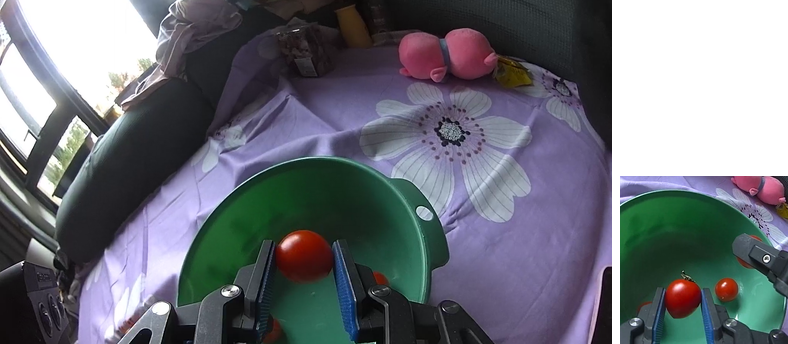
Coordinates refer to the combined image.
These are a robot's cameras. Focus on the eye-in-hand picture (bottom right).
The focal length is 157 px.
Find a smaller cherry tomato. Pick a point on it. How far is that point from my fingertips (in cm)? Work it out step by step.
Where the fingertips would meet: at (685, 294), depth ~ 13.1 cm
Smaller cherry tomato: at (726, 289), depth ~ 18.5 cm
Forward = object depth - fingertip depth = 18.5 - 13.1 = 5.4 cm
Right of the fingertips ~ 5.1 cm
Down from the fingertips ~ 1.0 cm
Distance = sqrt(forward**2 + right**2 + down**2) = sqrt(5.4**2 + 5.1**2 + 1.0**2) = 7.5 cm
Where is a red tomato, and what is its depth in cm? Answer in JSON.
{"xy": [682, 301], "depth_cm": 10.9}
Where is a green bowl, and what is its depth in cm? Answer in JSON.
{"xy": [623, 229], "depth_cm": 17.2}
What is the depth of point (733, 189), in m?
0.408
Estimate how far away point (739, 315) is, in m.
0.180
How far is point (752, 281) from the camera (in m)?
0.188
